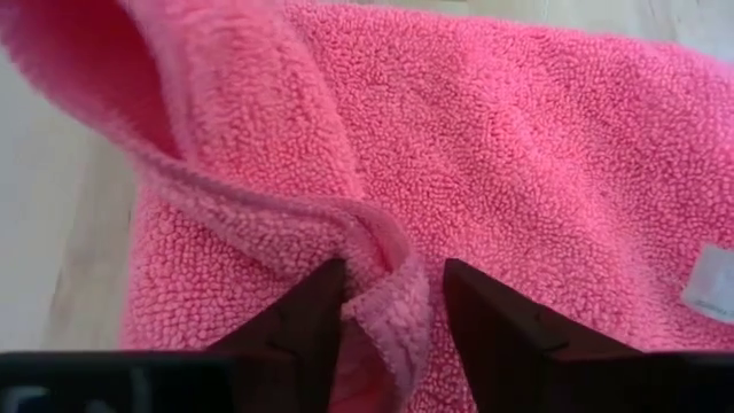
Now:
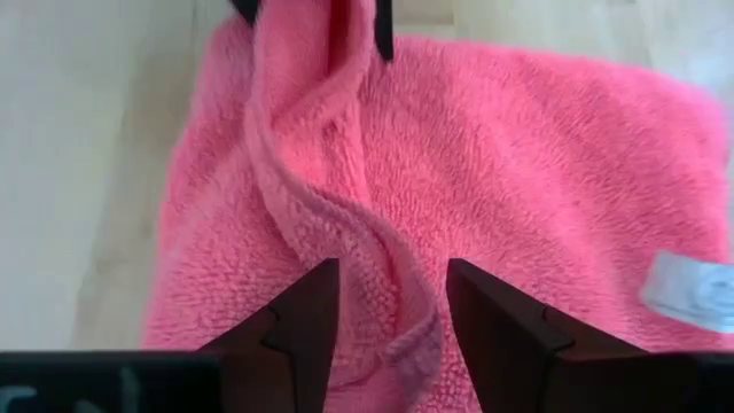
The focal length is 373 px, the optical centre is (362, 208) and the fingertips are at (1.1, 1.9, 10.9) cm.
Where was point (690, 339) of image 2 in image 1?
[732, 343]
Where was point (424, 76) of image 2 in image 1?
[436, 56]
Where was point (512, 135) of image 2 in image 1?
[532, 121]
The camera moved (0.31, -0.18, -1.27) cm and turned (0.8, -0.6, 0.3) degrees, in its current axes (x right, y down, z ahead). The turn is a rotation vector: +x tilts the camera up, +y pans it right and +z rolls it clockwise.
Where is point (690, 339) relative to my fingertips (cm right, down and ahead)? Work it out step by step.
Match in image 1: (732, 343)
Lens distortion: small
Corrected for the turn = (732, 343) rotated by (-0.8, 0.6, -0.3) degrees = (743, 348)
Parallax in x = 743 - 690 = 53 px
Pixels from centre = 743 - 362 = 381 px
Depth = (focal length * move right - pixels from centre * move ahead) / parallax = (373 * 0.31 - 381 * (-1.27)) / 53 = (115.63 - (-483.87)) / 53 = 599.5 / 53 = 11.3 cm
Right of the camera ≈ 10.1 cm
Down from the camera ≈ 4.0 cm
Offset = (right, down, depth) - fingertips = (10.1, 4.0, 11.3) - (1.1, 1.9, 10.9) = (9.0, 2.1, 0.4) cm
Would closing now pinch that exact spot? no
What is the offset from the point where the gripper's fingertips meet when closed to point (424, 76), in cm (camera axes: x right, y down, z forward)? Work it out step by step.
Match in image 1: (436, 56)
Lens distortion: small
Corrected for the turn = (436, 56) rotated by (-0.8, 0.6, -0.3) degrees = (439, 61)
Parallax in x = 439 - 424 = 15 px
Pixels from centre = 439 - 362 = 77 px
Depth = (focal length * move right - pixels from centre * move ahead) / parallax = (373 * 0.31 - 77 * (-1.27)) / 15 = (115.63 - (-97.79)) / 15 = 213.42 / 15 = 14.2 cm
Right of the camera = (x - centre x) * depth / focal length = (424 - 362) * 14.2 / 373 = 2.4 cm
Down from the camera = (y - centre y) * depth / focal length = (76 - 208) * 14.2 / 373 = -5.0 cm
Offset = (right, down, depth) - fingertips = (2.4, -5.0, 14.2) - (1.1, 1.9, 10.9) = (1.3, -6.9, 3.3) cm
Would closing now pinch that exact spot? no
